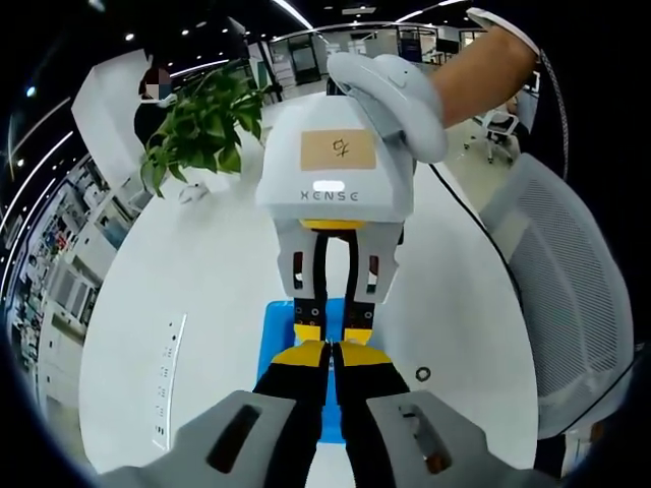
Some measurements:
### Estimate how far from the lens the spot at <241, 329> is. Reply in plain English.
The distance between the lens and the spot at <241, 329> is 0.295 meters.

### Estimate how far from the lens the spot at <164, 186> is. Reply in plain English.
The distance between the lens and the spot at <164, 186> is 0.799 meters.

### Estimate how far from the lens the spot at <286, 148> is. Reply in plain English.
The distance between the lens and the spot at <286, 148> is 0.071 meters.

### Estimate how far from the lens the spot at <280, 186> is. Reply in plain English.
The distance between the lens and the spot at <280, 186> is 0.071 meters.

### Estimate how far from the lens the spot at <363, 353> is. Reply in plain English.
The distance between the lens and the spot at <363, 353> is 0.093 meters.

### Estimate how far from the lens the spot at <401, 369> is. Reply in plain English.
The distance between the lens and the spot at <401, 369> is 0.222 meters.

